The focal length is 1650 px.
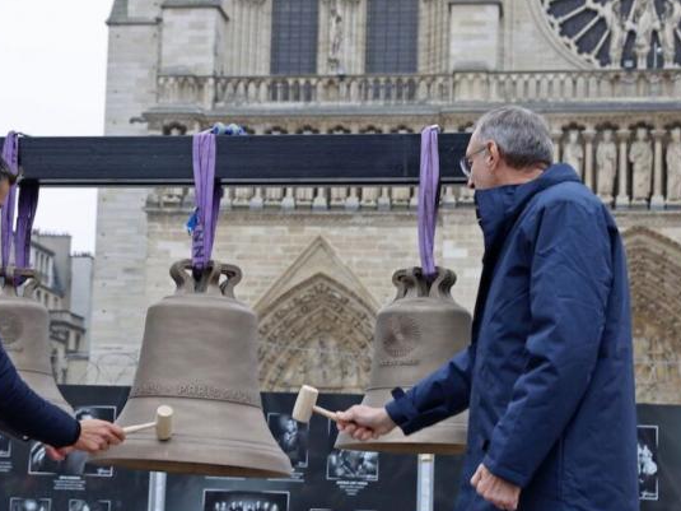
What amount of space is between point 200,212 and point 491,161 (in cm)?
175

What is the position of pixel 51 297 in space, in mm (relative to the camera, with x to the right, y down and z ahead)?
(-7445, 1082, 42298)

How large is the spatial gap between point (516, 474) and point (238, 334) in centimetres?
190

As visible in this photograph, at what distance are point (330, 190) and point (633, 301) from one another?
428cm

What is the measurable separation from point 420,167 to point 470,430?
6.03 feet

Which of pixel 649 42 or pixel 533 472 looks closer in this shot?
pixel 533 472

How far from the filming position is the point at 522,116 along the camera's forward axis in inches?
165

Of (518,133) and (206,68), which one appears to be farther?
(206,68)

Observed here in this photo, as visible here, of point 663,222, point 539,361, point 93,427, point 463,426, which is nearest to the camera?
point 539,361

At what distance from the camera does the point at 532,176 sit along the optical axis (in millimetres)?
4210

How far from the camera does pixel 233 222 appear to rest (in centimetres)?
2204

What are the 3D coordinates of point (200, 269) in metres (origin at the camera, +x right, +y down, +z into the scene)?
(-0.48, 0.05, 5.59)

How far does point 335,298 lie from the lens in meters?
21.9

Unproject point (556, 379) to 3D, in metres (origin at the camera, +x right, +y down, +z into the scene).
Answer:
(0.49, 0.28, 3.72)

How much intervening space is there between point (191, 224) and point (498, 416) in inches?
88.2

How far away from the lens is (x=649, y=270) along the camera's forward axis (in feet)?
69.8

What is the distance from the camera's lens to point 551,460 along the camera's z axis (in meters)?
3.81

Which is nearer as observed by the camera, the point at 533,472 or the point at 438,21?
the point at 533,472

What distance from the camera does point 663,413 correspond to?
33.0 ft

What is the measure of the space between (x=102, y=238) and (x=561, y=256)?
19.9 meters

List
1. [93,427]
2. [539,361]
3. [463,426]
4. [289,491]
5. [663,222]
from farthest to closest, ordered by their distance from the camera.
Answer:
[663,222]
[289,491]
[463,426]
[93,427]
[539,361]

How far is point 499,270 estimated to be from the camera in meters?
4.09

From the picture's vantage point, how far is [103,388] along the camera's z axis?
34.1 ft
